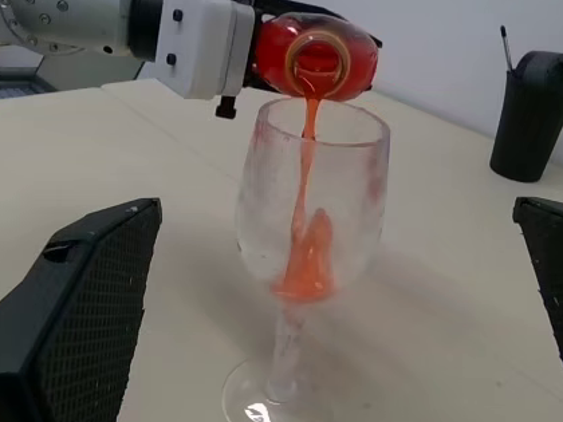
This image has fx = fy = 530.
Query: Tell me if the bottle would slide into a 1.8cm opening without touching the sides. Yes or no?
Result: no
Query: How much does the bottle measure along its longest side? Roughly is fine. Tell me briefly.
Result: The real-world length of the bottle comes to approximately 6cm.
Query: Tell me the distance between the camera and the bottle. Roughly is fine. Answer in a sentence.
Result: The estimated depth of the bottle from the camera is 25cm.
